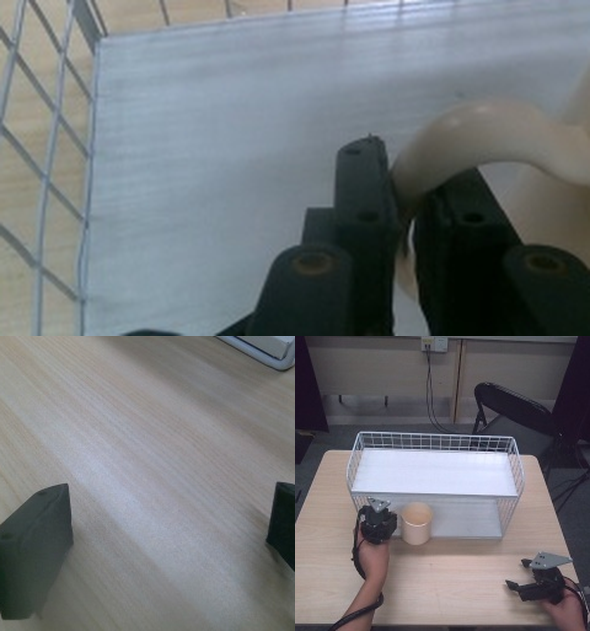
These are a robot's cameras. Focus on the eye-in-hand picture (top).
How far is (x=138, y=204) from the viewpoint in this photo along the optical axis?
0.18m

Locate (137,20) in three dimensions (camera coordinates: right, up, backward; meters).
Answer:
(-0.071, 0.067, -0.240)

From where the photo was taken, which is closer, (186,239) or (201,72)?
(186,239)

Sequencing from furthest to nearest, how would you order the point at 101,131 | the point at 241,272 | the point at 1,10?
1. the point at 1,10
2. the point at 101,131
3. the point at 241,272

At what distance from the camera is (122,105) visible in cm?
20.2

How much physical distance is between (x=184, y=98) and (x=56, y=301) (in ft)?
0.27

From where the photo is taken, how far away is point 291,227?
0.17 metres

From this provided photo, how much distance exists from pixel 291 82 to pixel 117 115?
0.218 ft

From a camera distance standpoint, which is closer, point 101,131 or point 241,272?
point 241,272

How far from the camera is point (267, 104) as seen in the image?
0.663 feet

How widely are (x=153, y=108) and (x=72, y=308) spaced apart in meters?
0.07

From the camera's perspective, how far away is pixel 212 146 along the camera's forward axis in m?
0.19

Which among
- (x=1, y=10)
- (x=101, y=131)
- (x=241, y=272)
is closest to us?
(x=241, y=272)

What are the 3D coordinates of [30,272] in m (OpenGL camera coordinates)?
(-0.085, -0.034, -0.177)

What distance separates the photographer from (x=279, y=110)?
0.20 meters

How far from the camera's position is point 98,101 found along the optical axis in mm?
203

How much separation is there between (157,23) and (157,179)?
90 millimetres

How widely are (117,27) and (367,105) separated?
0.12 metres

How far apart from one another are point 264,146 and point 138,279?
0.06 m

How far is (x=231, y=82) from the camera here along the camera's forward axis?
20.8cm

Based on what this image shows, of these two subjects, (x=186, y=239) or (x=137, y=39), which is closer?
(x=186, y=239)

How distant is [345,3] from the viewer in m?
0.23

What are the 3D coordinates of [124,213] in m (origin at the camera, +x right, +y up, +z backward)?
(-0.055, -0.015, -0.177)
